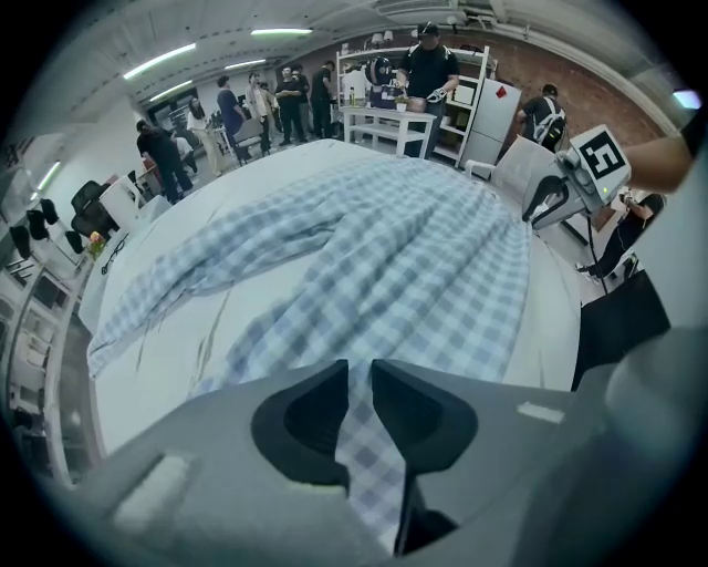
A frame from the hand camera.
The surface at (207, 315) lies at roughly 0.126 metres from the camera.
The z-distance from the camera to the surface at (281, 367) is 0.096 metres.
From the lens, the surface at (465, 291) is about 0.138 metres away.
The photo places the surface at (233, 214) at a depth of 0.169 metres.
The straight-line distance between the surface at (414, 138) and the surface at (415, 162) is 1.554 metres.
